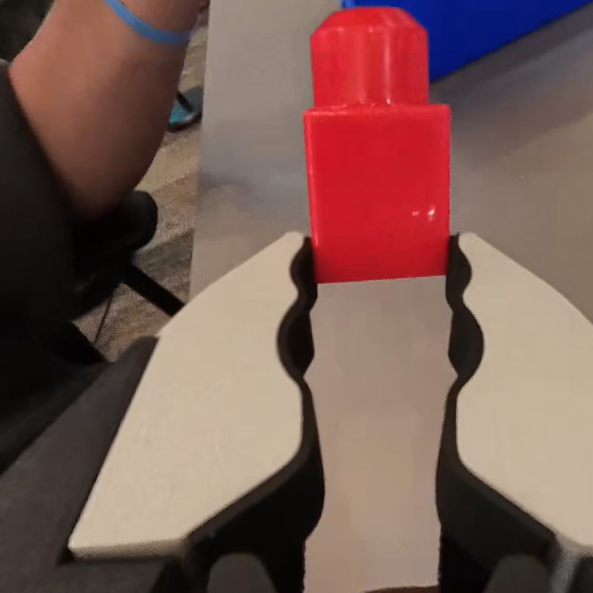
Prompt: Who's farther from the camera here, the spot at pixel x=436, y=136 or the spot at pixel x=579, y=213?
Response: spot at pixel x=579, y=213

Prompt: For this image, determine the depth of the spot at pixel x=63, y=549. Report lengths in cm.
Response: 6.8

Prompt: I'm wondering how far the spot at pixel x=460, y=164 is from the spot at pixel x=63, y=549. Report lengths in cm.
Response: 26.2

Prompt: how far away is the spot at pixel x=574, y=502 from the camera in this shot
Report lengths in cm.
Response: 6.2

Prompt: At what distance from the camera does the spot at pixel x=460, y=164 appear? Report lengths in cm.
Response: 27.9

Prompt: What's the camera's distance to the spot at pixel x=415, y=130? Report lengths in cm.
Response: 11.1

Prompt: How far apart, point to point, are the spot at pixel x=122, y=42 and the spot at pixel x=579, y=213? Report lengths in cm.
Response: 25.6

